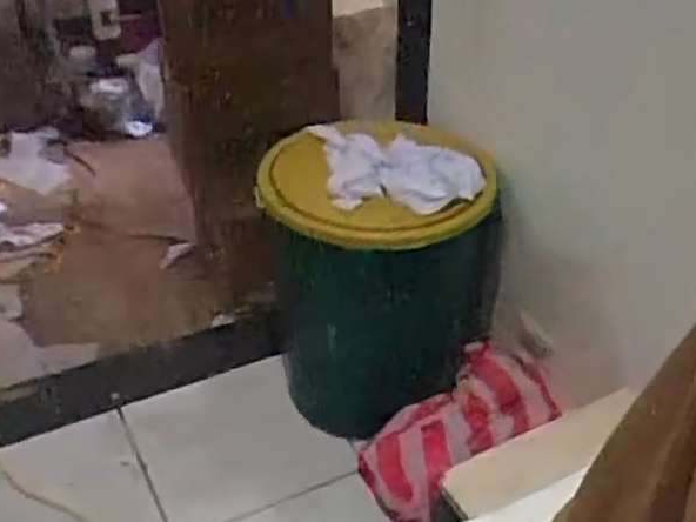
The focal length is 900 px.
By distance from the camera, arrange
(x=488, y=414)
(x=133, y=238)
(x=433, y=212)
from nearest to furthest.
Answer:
(x=433, y=212) < (x=488, y=414) < (x=133, y=238)

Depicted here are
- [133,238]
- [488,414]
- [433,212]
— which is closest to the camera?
[433,212]

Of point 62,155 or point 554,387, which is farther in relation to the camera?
point 62,155

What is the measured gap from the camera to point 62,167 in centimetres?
267.4

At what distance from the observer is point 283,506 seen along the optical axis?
174.9 centimetres

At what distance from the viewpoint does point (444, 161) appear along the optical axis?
1616 mm

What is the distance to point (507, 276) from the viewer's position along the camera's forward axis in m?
1.660

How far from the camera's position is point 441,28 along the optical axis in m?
1.621

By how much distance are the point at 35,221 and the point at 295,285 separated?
1.219m

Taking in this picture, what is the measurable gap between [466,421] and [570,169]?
0.542 metres

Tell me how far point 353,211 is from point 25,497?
2.727 feet

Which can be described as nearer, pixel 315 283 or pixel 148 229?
pixel 315 283

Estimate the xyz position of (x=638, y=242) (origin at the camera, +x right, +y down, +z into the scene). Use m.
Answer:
(0.572, -0.036, 1.757)

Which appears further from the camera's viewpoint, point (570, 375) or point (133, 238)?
point (133, 238)

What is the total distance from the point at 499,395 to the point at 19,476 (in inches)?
36.80

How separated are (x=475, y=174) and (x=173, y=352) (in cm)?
80.1

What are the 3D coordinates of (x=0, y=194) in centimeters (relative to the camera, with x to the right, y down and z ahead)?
(-100.9, -19.3, 265.6)

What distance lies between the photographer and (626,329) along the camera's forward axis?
1.792 m

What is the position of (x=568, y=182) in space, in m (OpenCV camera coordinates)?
(0.432, -0.153, 1.753)

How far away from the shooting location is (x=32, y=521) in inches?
65.23

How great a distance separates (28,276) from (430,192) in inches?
47.85

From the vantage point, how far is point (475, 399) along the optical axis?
1.680m

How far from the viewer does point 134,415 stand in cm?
191.1
